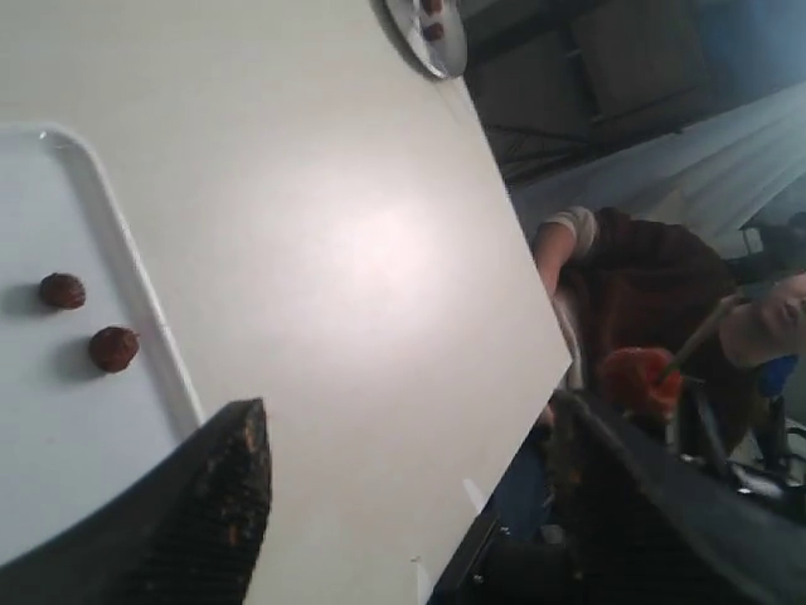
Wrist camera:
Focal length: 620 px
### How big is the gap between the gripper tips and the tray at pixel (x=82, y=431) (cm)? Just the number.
31.5

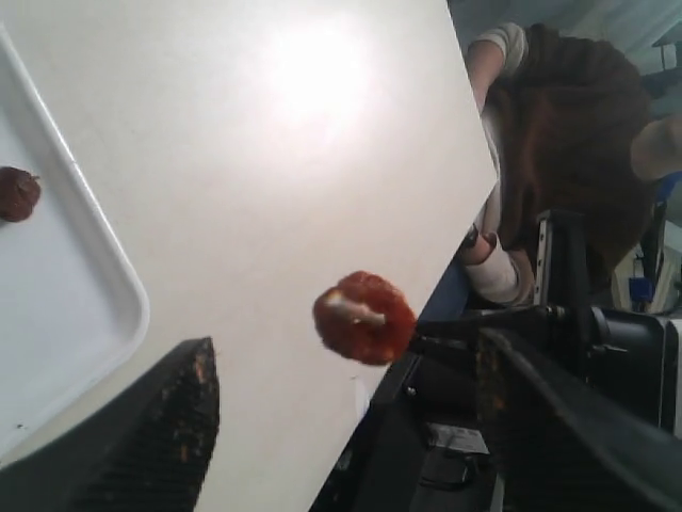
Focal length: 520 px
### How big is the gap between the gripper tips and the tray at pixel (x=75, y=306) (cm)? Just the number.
24.4

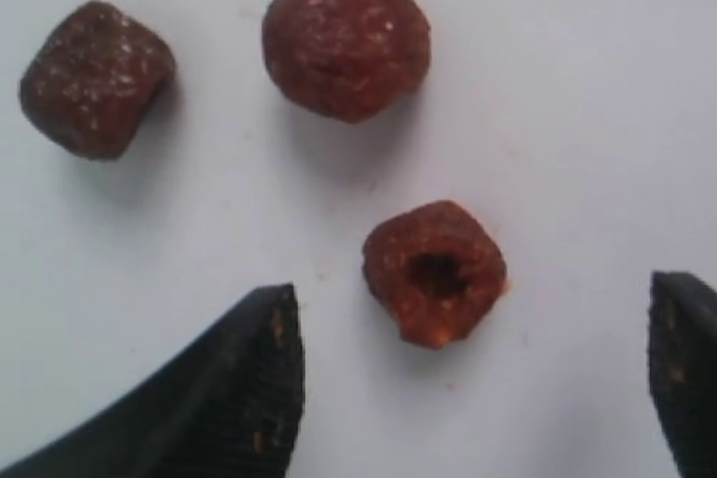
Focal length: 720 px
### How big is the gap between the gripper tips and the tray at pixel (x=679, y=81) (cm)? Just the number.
6.2

